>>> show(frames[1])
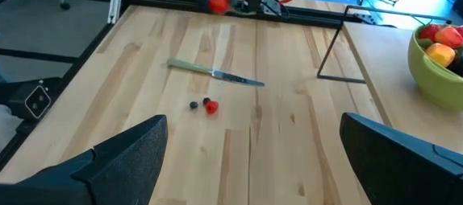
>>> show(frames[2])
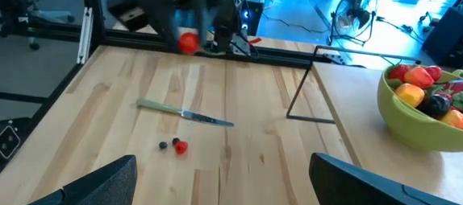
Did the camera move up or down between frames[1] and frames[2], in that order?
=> up
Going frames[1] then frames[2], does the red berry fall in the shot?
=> yes
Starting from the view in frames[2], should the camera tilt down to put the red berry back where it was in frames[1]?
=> yes
